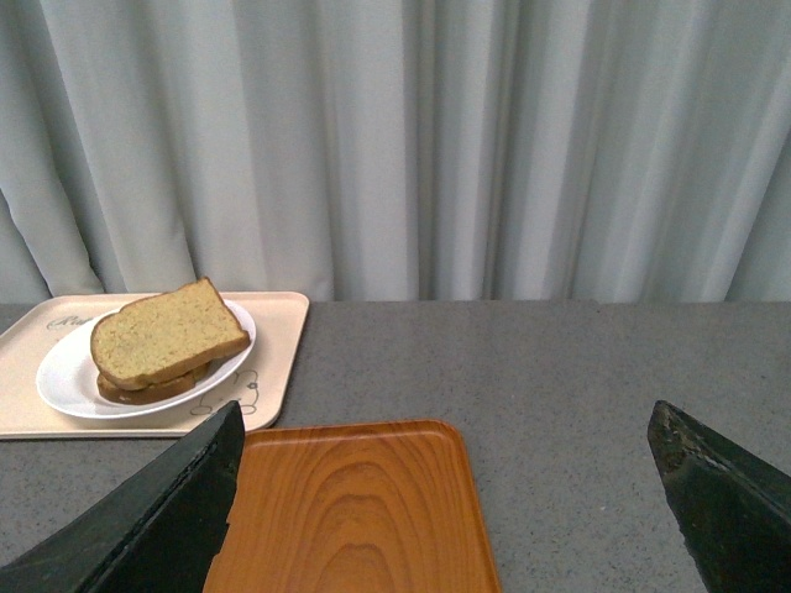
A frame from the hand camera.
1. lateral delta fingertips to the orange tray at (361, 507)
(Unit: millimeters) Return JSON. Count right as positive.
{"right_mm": -37}
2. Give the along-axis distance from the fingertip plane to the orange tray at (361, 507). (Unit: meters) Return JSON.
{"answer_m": 0.187}
